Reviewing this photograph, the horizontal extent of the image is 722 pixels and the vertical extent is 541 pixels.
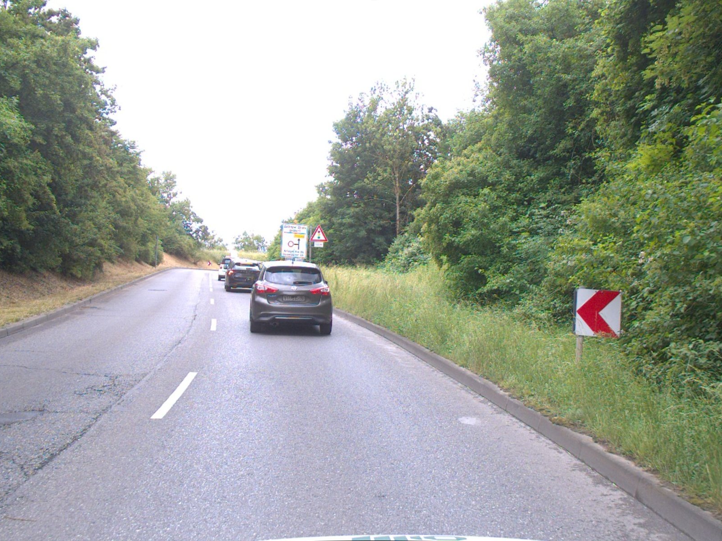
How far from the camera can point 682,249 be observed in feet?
20.8

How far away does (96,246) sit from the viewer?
3052 cm

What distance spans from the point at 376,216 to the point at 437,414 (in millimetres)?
47413

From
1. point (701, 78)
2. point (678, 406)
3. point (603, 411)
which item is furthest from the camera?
point (701, 78)

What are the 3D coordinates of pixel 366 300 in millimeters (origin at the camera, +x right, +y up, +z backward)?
(148, -796, -19935)

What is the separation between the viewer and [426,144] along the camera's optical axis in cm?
5618

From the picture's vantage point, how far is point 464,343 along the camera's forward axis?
11.0m

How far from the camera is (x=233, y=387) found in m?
9.04

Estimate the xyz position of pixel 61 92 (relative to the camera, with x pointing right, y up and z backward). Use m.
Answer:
(-8.87, 5.03, -21.66)

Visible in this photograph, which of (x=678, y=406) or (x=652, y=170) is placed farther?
(x=652, y=170)

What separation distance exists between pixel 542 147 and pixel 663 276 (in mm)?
11304

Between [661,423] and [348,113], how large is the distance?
50791mm

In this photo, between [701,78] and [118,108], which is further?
[118,108]

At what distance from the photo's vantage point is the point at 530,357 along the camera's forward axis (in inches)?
342

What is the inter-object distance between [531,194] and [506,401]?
10460 millimetres

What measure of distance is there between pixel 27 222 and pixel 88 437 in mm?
14928

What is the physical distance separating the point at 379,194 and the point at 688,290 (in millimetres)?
46922

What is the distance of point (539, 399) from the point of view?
755 centimetres

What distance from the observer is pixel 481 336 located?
1060 centimetres

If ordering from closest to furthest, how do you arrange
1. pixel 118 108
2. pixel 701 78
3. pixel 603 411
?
pixel 603 411 → pixel 701 78 → pixel 118 108

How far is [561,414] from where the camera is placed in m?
6.90

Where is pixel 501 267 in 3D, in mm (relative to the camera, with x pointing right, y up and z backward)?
(3229, 68, -16670)

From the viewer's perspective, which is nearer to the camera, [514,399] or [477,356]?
[514,399]
